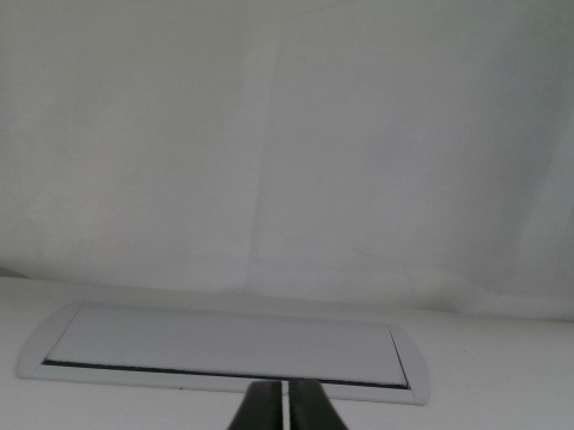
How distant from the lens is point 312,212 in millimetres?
537

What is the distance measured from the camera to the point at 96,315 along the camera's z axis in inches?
20.00

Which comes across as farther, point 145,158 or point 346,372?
point 145,158

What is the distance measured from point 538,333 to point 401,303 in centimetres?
14.0

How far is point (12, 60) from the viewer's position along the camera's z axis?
0.489 m

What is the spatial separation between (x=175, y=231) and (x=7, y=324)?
16.7cm

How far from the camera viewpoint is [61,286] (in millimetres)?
550

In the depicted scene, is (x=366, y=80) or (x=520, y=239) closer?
(x=366, y=80)

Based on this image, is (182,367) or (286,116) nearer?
(182,367)

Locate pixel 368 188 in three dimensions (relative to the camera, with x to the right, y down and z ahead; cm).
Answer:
(8.0, -2.6, 52.7)

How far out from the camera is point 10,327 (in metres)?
0.478

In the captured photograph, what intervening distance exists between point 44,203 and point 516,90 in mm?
461

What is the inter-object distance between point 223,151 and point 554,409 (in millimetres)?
363

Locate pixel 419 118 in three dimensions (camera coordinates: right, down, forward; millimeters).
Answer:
(122, -89, 498)

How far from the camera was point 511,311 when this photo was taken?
0.583m

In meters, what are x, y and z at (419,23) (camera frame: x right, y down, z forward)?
(0.114, -0.165, 0.464)

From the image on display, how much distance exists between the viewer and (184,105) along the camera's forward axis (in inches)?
19.52

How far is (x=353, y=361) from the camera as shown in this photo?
1.546 ft

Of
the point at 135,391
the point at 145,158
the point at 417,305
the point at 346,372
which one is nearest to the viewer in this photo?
the point at 135,391

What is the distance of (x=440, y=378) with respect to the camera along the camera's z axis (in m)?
0.462

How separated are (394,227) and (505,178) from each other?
0.385 feet

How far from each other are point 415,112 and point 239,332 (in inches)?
10.20

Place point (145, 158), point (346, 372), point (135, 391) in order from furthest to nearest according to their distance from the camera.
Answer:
point (145, 158) → point (346, 372) → point (135, 391)
